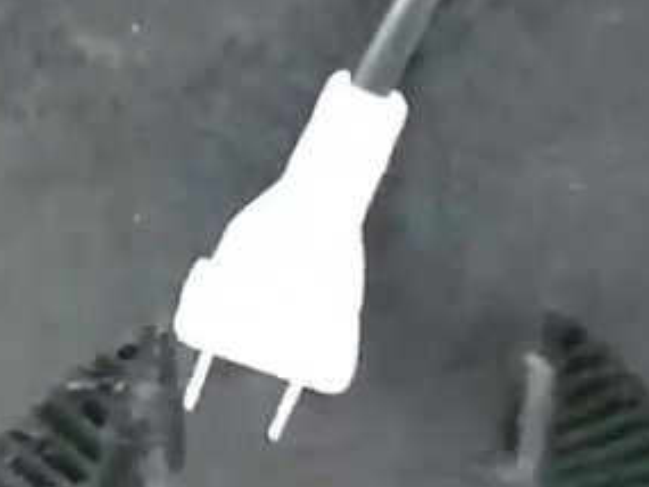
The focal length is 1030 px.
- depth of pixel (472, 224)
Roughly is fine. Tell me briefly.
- Along the camera's viewing axis, pixel (472, 224) is 13 centimetres out.
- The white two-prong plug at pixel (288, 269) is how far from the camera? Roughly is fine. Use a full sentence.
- The camera sees the white two-prong plug at pixel (288, 269) at a depth of 12 centimetres.
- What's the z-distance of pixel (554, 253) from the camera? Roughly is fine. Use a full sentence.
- The estimated depth of pixel (554, 253) from the camera is 13 centimetres.
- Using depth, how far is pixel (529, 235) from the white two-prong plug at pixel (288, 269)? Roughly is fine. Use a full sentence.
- The vector from pixel (529, 235) to the white two-prong plug at pixel (288, 269) has a length of 3 centimetres.
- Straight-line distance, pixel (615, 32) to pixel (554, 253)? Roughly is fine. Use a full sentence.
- The vector from pixel (615, 32) to pixel (554, 253) has a length of 3 centimetres.
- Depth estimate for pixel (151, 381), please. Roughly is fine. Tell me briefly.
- From the lens, pixel (151, 381) is about 11 centimetres away.
